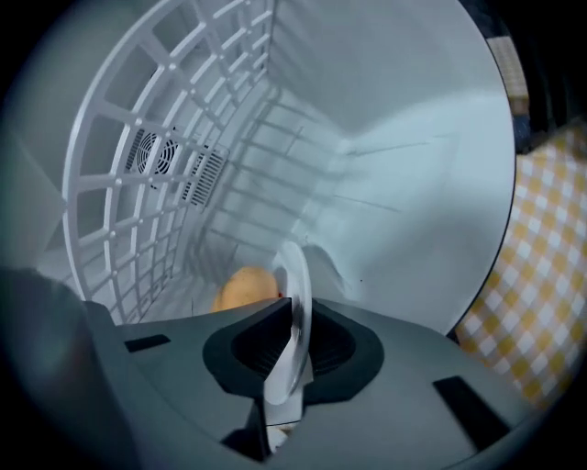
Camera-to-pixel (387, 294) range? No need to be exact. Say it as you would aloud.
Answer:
seven centimetres
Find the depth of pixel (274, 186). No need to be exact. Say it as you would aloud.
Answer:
twenty centimetres
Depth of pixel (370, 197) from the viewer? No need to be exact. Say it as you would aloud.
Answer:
twelve centimetres
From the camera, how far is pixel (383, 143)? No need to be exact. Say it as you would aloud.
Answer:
twelve centimetres
